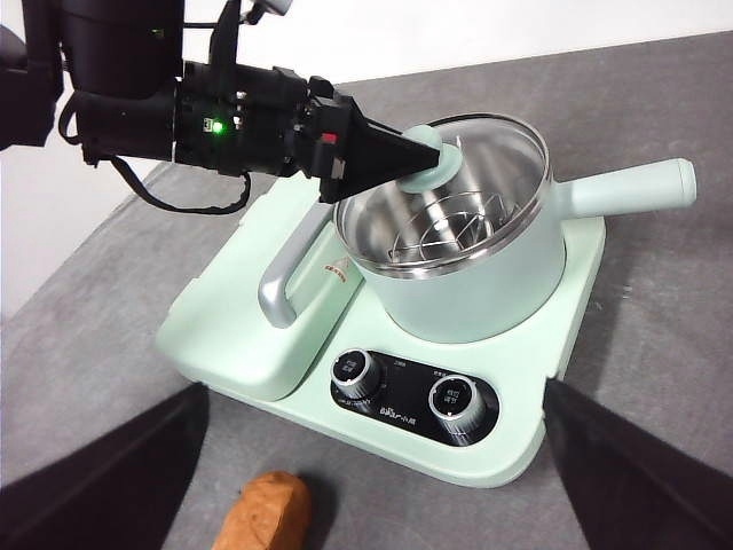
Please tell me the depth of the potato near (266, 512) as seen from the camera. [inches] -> It's 14.4 in away.
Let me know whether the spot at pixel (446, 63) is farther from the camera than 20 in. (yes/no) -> Yes
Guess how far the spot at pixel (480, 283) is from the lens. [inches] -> Looks like 13.1 in.
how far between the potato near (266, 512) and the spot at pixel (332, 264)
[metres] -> ~0.198 m
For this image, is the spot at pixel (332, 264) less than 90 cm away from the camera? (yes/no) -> Yes
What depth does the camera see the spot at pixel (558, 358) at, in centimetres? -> I'd say 34.6 cm.
